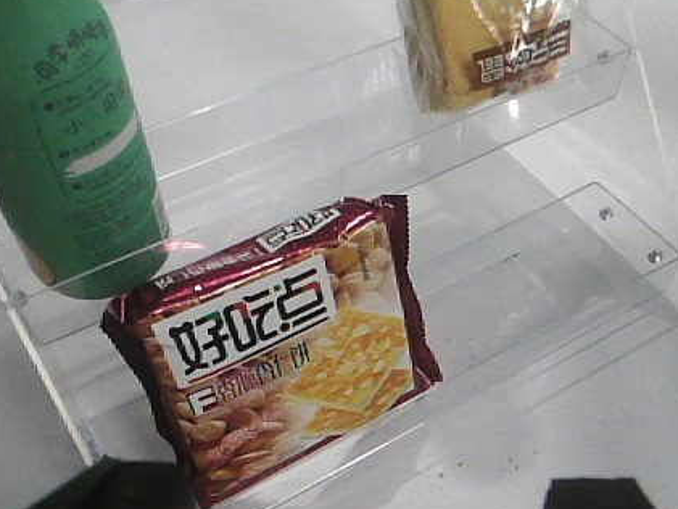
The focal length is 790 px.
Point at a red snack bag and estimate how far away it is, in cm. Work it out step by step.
Pixel: (272, 345)
Edges: (153, 407), (406, 274)
Span in the image = √((406 - 153)² + (407 - 274)²) = 286 px
True span ≈ 13.2 cm
Depth = focal length × true span / span in the image = 790 × 13.2 / 286 = 36.5 cm
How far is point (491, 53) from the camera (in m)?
0.398
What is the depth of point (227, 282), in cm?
33.3
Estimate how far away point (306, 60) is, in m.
0.642
